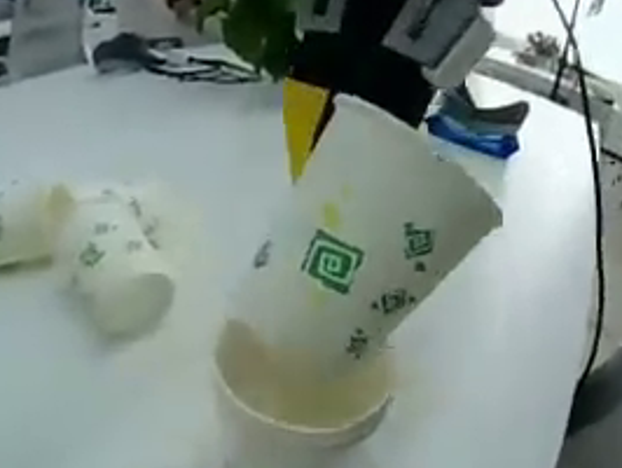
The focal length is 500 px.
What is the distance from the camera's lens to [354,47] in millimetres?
180

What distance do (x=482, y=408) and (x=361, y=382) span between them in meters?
0.177

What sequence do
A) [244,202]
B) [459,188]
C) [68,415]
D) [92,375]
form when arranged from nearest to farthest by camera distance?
1. [459,188]
2. [68,415]
3. [92,375]
4. [244,202]

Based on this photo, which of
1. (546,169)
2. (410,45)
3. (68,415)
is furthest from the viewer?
(546,169)

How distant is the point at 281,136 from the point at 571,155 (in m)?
0.729

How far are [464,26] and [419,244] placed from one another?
79 millimetres

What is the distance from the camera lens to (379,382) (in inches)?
7.52

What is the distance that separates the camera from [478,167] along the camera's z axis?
0.770m

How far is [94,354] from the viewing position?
29.9cm

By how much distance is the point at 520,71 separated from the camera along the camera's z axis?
10.690ft

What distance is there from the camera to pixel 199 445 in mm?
252

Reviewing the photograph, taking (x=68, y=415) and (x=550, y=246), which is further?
(x=550, y=246)

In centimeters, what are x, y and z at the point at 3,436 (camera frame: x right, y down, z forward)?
(-17.6, 11.1, 22.7)

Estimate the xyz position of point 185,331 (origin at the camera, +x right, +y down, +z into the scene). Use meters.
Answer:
(-0.087, 0.067, 0.334)

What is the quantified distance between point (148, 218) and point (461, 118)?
648 millimetres

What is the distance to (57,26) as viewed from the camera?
83.01 inches

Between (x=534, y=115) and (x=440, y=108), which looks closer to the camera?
(x=440, y=108)

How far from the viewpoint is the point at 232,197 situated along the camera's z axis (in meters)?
0.527

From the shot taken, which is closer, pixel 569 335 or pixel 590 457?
pixel 590 457

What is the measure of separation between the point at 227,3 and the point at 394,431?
2.646 feet

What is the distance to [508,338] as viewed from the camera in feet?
1.282

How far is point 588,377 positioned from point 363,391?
0.327m

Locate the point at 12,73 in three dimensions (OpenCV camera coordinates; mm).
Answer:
(-1350, -852, 1991)
